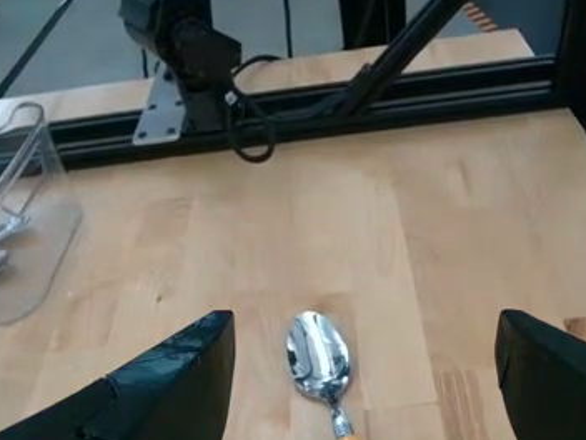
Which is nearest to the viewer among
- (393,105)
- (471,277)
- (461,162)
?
(471,277)

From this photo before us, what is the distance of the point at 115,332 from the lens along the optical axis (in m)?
0.411

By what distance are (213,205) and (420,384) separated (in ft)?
0.838

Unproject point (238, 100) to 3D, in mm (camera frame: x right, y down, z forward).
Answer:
(-55, -122, 566)

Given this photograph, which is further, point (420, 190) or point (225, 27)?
point (225, 27)

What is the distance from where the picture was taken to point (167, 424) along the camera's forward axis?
6.9cm

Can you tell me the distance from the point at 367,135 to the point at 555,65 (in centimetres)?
19.1

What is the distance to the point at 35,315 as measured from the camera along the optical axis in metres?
0.436

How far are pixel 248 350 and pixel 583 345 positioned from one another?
0.312 metres

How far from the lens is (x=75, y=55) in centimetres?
285.5

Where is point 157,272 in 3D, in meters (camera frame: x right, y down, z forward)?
(-0.112, 0.044, 0.452)

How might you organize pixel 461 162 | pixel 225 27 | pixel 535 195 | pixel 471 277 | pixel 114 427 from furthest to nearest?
1. pixel 225 27
2. pixel 461 162
3. pixel 535 195
4. pixel 471 277
5. pixel 114 427

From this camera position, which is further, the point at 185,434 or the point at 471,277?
the point at 471,277

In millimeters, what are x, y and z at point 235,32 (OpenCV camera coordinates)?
(-285, -937, 2762)

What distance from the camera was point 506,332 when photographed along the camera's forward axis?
10.0 centimetres

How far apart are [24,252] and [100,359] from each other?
0.163m

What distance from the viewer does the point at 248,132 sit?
1.847 ft

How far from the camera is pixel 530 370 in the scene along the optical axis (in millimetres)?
89

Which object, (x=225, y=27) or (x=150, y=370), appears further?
(x=225, y=27)

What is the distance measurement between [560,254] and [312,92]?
0.307 meters

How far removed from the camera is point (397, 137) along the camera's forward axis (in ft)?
1.764

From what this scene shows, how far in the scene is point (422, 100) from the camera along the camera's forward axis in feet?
1.807

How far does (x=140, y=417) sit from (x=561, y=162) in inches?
19.27
